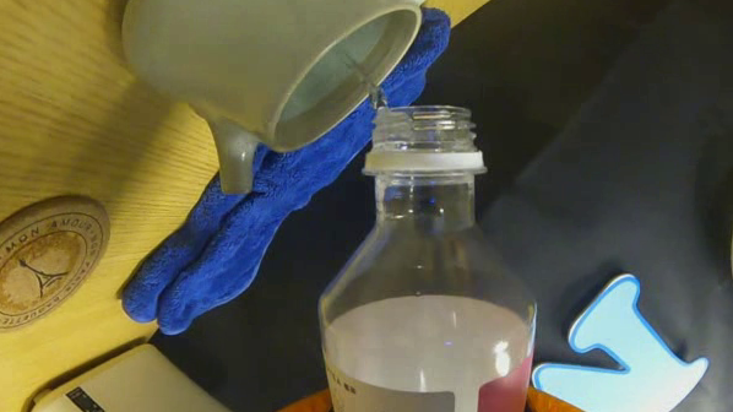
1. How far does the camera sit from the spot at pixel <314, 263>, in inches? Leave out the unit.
16.9
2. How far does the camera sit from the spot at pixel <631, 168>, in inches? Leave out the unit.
15.4
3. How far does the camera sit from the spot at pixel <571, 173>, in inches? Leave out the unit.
15.8
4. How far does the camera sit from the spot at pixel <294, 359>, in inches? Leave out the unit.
17.3
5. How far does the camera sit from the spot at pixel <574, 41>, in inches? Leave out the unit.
16.3
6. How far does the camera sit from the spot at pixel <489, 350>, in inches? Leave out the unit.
3.1
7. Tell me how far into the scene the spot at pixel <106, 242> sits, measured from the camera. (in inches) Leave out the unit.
7.6
